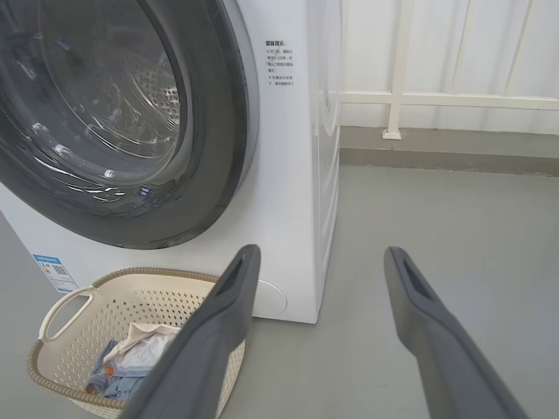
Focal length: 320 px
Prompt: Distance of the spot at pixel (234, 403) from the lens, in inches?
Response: About 19.4 in

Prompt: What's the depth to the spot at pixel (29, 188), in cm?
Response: About 49.8 cm

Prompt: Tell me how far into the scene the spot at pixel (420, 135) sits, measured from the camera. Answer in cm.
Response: About 117.0 cm

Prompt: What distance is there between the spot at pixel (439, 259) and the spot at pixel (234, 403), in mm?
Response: About 524 mm

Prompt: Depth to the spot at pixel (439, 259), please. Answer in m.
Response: About 0.705 m

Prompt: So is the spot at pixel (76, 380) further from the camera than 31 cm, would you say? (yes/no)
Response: Yes

